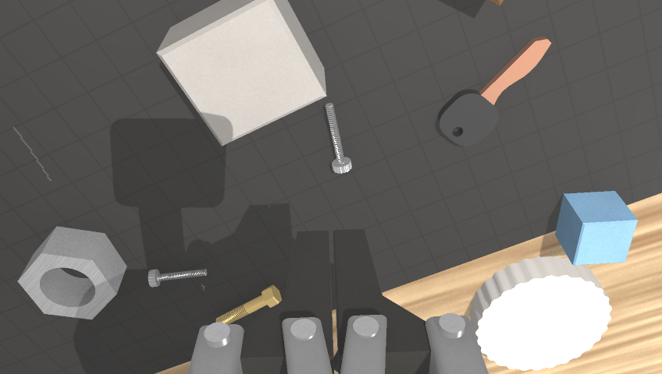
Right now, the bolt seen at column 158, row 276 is 13.5 centimetres from the gripper tips.
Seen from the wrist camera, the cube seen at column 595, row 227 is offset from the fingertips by 10.0 centimetres right.
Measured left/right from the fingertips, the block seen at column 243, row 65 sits 2.4 centimetres left.
